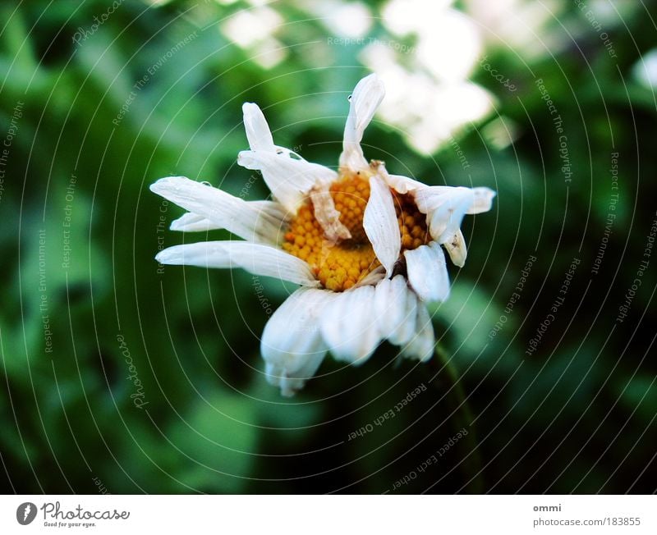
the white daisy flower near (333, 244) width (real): 4.1 centimetres.
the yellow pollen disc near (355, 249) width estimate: 1.8 centimetres.
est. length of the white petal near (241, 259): 1.9 centimetres.
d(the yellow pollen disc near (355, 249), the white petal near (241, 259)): 1.5 centimetres.
